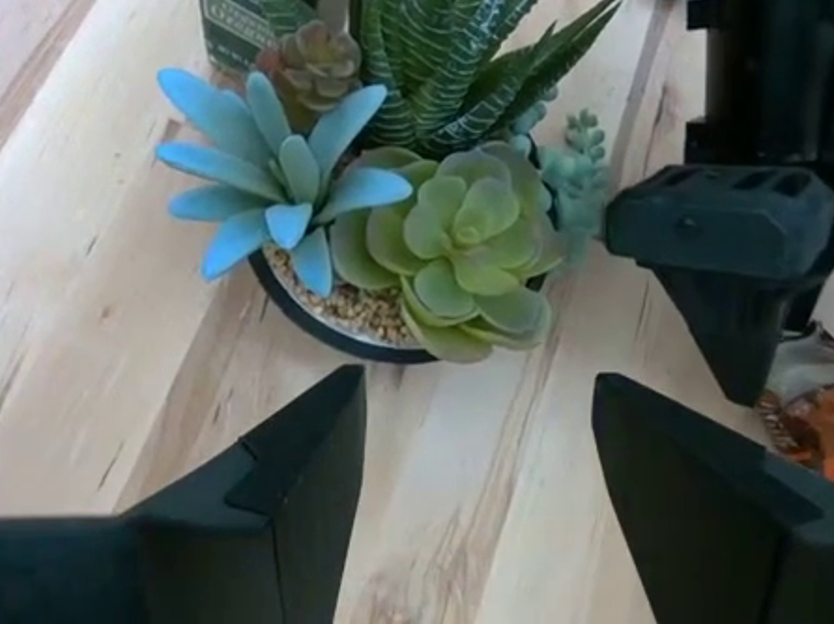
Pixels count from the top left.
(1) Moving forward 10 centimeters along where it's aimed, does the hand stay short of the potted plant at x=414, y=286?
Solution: Nope
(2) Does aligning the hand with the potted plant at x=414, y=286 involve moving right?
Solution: Nope
